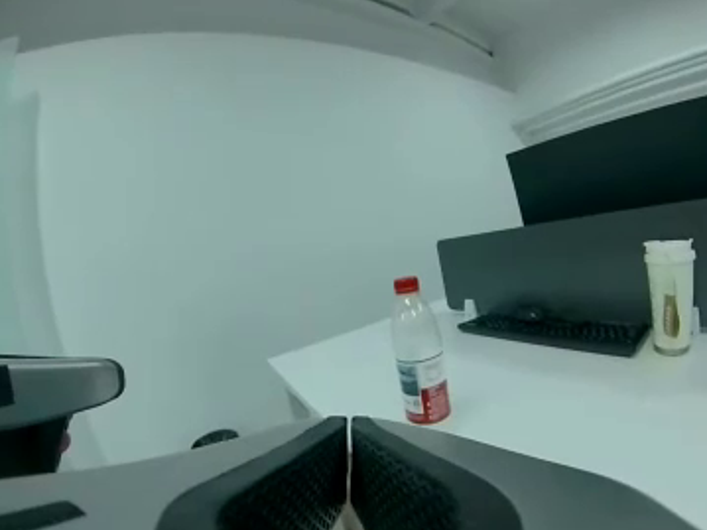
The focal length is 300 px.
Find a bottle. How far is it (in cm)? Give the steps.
Position in the image: (420, 353)
Edge pixels: (394, 354), (442, 347)
Apparent size = sqrt((442 - 394)**2 + (354 - 347)**2) = 49 px
Real size ~ 6.1 cm
Distance from the camera = focal length * real size / apparent size = 300 * 6.1 / 49 = 37.3 cm
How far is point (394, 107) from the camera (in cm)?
205.4
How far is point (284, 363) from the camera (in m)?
0.83
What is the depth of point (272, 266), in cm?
154.9
